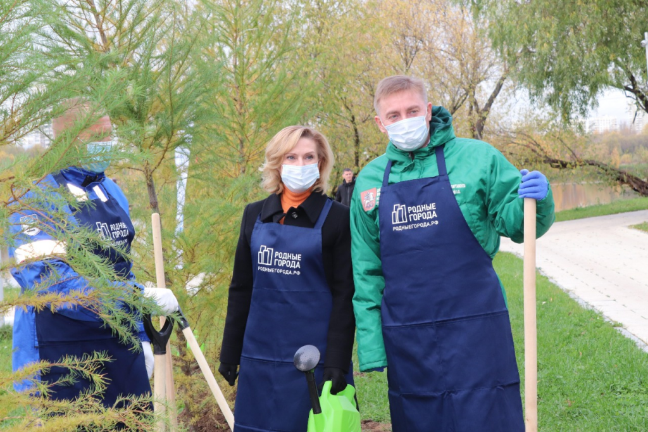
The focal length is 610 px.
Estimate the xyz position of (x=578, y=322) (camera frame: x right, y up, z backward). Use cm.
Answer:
(292, -122, -700)

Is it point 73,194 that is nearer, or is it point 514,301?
point 73,194

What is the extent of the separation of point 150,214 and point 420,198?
215cm

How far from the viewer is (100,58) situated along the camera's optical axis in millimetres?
2117

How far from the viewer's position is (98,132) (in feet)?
5.99

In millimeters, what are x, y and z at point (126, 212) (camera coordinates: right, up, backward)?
(-1018, 18, -3148)

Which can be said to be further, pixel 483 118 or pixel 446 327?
pixel 483 118

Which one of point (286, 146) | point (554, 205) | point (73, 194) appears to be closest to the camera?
point (73, 194)

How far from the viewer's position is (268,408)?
2.77 metres

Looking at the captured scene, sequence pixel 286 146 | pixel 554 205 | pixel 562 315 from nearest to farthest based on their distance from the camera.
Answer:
1. pixel 554 205
2. pixel 286 146
3. pixel 562 315

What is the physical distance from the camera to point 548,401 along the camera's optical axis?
4699 millimetres

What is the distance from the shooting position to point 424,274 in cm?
253

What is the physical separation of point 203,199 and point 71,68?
5.45 ft

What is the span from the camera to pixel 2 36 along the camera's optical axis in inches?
65.9

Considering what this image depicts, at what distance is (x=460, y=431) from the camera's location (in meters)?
2.46

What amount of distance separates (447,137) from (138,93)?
1.29 m

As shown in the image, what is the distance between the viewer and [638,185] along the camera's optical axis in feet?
65.5

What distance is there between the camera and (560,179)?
21281 mm

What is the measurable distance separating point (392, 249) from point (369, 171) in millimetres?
401

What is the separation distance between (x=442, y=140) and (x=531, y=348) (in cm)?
94

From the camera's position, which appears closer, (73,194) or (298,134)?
(73,194)

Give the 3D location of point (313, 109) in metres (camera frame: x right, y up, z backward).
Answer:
(-0.12, 1.19, -6.80)

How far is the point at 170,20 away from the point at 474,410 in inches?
113
